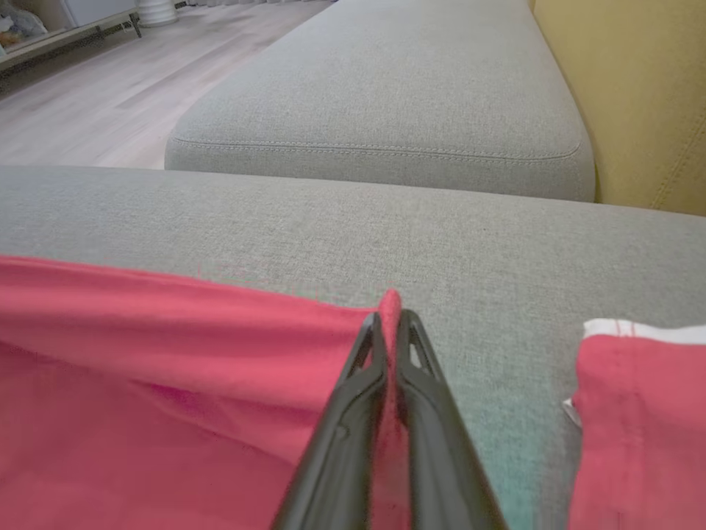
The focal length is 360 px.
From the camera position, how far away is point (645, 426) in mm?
94

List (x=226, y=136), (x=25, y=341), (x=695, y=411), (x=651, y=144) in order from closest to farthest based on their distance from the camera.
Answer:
(x=695, y=411)
(x=25, y=341)
(x=651, y=144)
(x=226, y=136)

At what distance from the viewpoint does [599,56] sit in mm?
468

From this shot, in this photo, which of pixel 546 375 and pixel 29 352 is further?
pixel 29 352

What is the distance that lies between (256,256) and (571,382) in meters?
0.175

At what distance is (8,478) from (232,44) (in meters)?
2.570

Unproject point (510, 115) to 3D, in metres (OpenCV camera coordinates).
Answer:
(0.182, -0.173, 0.416)

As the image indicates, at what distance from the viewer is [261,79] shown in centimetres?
53.5

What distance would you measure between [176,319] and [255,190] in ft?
0.550

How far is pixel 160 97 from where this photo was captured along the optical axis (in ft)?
5.492

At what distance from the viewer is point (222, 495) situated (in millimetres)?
117

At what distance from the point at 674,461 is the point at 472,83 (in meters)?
0.489

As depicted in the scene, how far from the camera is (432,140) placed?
0.405 m

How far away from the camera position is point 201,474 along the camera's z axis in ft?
0.404

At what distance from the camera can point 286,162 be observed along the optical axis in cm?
44.6

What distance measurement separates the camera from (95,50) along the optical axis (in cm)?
242.3

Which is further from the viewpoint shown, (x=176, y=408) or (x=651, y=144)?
(x=651, y=144)

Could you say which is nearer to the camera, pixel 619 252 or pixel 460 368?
pixel 460 368

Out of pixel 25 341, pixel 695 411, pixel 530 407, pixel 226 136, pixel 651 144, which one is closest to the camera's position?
pixel 695 411

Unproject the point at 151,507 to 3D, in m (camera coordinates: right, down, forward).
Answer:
(-0.066, 0.080, 0.117)

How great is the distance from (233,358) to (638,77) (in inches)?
18.26

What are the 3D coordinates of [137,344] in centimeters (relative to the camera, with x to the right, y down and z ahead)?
(-8.7, 3.2, 15.2)

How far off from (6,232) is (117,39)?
3.069m
